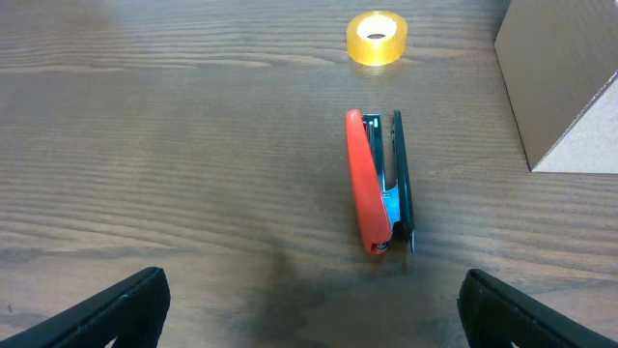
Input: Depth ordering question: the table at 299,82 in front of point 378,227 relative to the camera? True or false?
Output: False
